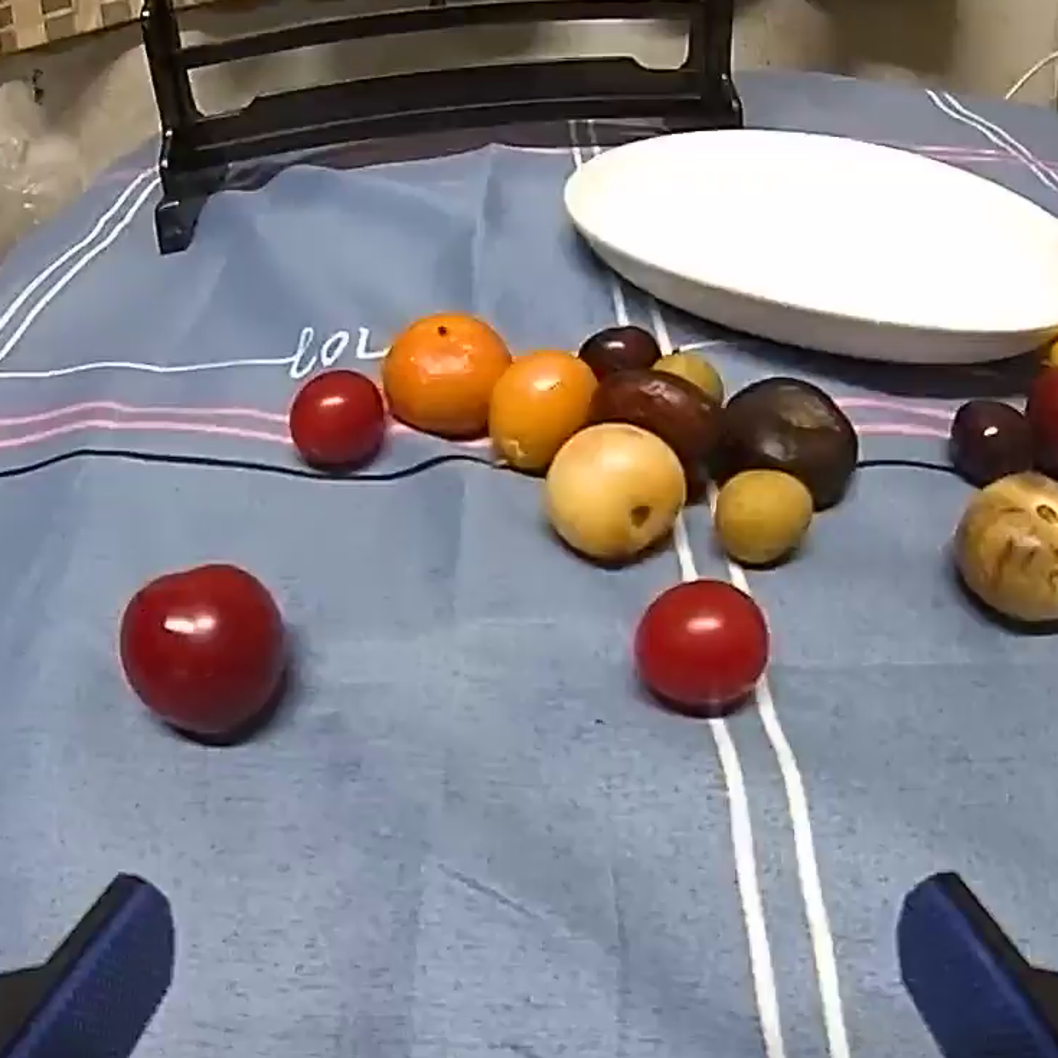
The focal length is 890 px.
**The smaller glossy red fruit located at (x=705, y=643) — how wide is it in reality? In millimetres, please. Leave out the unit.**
32

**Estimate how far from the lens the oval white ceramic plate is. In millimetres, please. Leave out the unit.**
398

